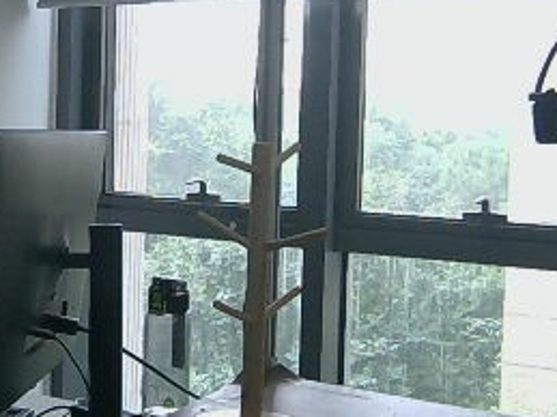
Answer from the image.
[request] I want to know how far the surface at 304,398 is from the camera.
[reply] 135 cm.
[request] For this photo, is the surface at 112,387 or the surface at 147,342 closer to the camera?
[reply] The surface at 112,387.
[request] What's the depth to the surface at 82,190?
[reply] 131 cm.
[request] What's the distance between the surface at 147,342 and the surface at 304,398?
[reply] 25 cm.
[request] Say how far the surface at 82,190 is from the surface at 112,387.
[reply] 26 cm.
